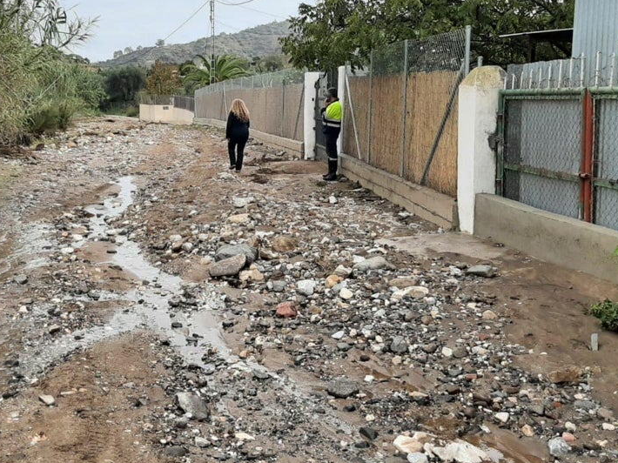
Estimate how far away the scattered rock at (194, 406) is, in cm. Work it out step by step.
Edges: (180, 392), (204, 419)
Actual size ≈ 21.1 cm
Size in pixels = √((204 - 180)² + (419 - 392)²) = 36 px
Focal length ≈ 660 px
Depth = focal length × actual size / size in pixels = 660 × 21.1 / 36 = 386.8 cm
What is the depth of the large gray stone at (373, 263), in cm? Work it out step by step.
Edges: (353, 267), (388, 262)
Actual size ≈ 34.3 cm
Size in pixels = √((388 - 353)² + (267 - 262)²) = 35 px
Depth = focal length × actual size / size in pixels = 660 × 34.3 / 35 = 646.8 cm
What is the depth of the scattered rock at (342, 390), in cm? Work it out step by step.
Edges: (325, 389), (359, 389)
Actual size ≈ 21.2 cm
Size in pixels = 359 - 325 = 34 px
Depth = focal length × actual size / size in pixels = 660 × 21.2 / 34 = 411.5 cm
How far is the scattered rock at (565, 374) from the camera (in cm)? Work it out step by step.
Edges: (547, 377), (583, 371)
Actual size ≈ 22.3 cm
Size in pixels = √((583 - 547)² + (377 - 371)²) = 36 px
Depth = focal length × actual size / size in pixels = 660 × 22.3 / 36 = 408.8 cm
